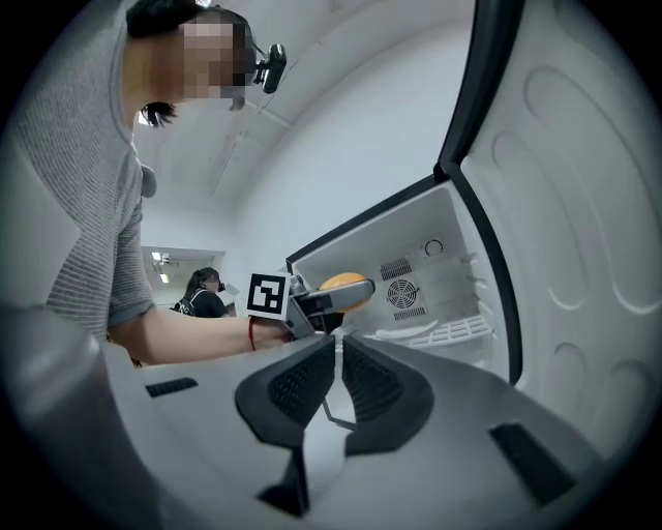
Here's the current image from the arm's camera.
1. depth from camera for the spot at pixel (207, 243)
(A) 1197 mm (B) 1952 mm
B
2. Please tell me whether the spot at pixel (437, 332) or the spot at pixel (409, 251) is farther from the camera.
(A) the spot at pixel (437, 332) (B) the spot at pixel (409, 251)
B
3. How far is the spot at pixel (276, 302) away from the spot at pixel (270, 185)?
(A) 3990 mm (B) 1870 mm
B
